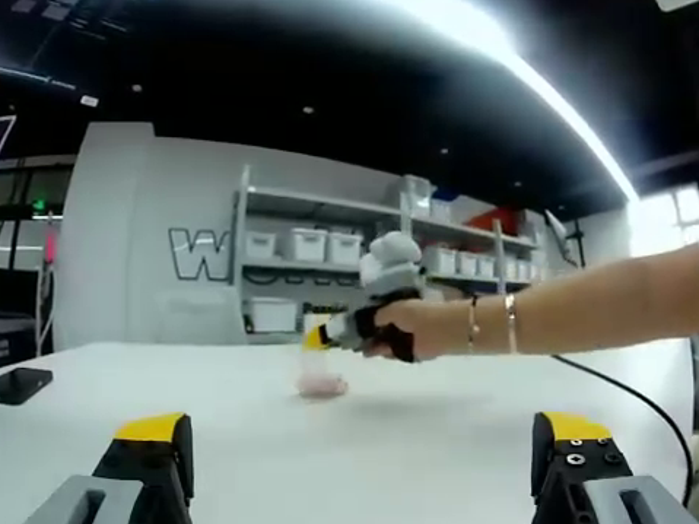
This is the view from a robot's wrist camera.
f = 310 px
I'd like the distance from the camera to the surface at (493,247). -> 3.69 metres.
Depth estimate for the surface at (340,222), please. -> 3.11 metres.
depth of the surface at (498,272) -> 3.24 metres.
Can you estimate how far the surface at (517,431) is from the surface at (340,222)? -> 2.95 metres.
The surface at (219,275) closer than the surface at (151,297)? (Y/N) -> N.
Need to know if the surface at (202,207) is further from the camera than the surface at (517,431). (Y/N) -> Y.
